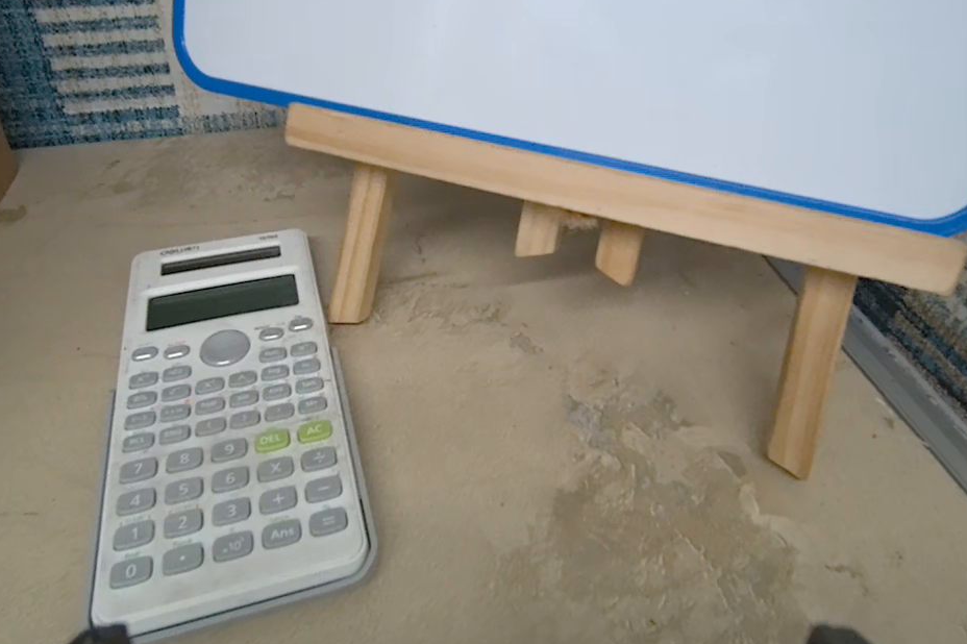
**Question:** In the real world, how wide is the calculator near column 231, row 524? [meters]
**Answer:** 0.080 meters.

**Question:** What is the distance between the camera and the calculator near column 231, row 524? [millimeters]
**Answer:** 216 millimeters.

